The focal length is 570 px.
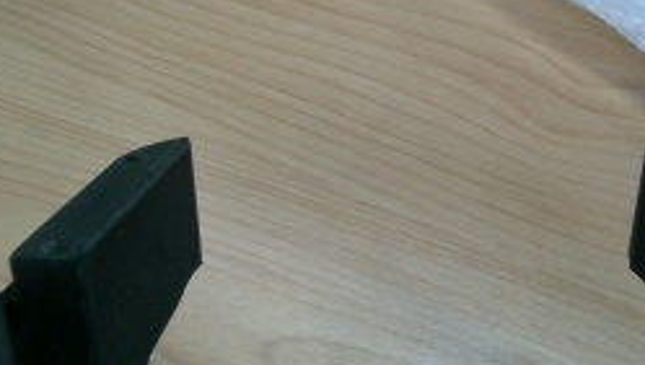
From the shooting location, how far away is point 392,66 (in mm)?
186

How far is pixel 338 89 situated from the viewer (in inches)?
7.11

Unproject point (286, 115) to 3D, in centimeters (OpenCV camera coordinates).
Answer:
(-1.1, -2.1, 17.5)

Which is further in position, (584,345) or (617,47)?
(617,47)

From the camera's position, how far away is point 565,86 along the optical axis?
0.18 m

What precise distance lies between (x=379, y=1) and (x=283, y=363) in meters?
0.14

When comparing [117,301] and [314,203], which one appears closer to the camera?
[117,301]

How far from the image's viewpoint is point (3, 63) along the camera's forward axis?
198 millimetres

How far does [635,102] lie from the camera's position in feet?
0.56

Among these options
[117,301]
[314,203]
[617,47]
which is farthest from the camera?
[617,47]

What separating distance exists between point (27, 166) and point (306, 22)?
10.2cm

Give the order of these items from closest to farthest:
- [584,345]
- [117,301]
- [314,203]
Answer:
[117,301], [584,345], [314,203]

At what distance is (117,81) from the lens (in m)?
0.19

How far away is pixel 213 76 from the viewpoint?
0.19 meters

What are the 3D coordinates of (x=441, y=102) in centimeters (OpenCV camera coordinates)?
(3.8, -2.6, 17.5)

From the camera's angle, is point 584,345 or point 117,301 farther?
point 584,345

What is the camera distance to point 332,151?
166 millimetres

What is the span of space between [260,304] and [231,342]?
0.036 ft

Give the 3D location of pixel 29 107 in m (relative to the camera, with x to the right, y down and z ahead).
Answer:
(-0.092, -0.024, 0.184)

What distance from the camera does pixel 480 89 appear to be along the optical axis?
177 millimetres

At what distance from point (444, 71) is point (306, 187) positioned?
0.06 meters

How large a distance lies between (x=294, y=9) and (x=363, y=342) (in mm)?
128

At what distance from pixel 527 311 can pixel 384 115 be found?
0.07 meters
